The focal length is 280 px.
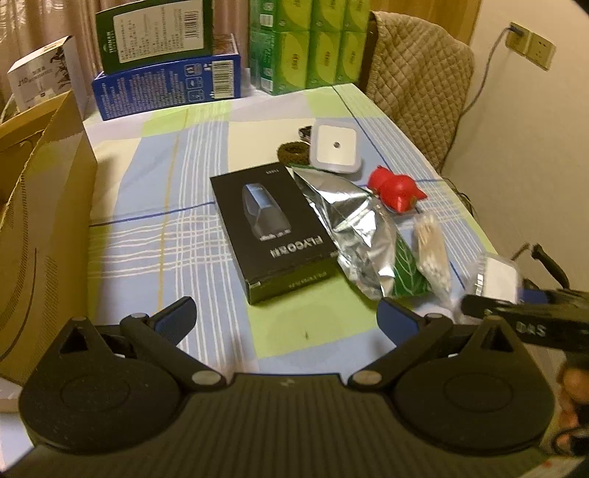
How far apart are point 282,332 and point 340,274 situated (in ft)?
0.259

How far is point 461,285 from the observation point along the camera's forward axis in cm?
25.2

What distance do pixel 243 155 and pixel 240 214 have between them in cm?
15.2

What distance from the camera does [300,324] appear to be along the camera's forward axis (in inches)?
8.71

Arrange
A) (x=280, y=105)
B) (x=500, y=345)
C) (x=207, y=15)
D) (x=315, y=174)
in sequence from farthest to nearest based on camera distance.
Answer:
1. (x=280, y=105)
2. (x=207, y=15)
3. (x=315, y=174)
4. (x=500, y=345)

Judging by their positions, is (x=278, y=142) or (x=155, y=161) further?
(x=278, y=142)

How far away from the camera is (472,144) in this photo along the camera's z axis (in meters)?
0.740

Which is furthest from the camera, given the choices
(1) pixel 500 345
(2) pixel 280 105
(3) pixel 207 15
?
(2) pixel 280 105

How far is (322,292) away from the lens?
0.241 m

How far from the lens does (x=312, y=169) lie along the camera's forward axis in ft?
0.968

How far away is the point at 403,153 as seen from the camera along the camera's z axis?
39.7 centimetres

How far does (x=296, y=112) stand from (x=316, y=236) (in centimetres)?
30.6

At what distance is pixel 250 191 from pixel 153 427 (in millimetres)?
227

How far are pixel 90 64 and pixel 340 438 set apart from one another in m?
0.768

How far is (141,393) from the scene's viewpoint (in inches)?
1.88

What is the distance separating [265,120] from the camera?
0.420 metres

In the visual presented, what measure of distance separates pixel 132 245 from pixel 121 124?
28.6 centimetres

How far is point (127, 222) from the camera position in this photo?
0.896 feet

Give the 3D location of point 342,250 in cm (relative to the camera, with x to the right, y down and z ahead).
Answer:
(5.1, 1.7, 24.7)

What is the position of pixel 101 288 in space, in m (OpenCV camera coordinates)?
(-0.183, 0.055, 0.221)

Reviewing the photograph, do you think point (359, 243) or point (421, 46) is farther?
point (421, 46)

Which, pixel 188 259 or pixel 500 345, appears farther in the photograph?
pixel 188 259

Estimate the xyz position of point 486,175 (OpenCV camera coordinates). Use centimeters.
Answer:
(65.7, -18.7, 71.4)
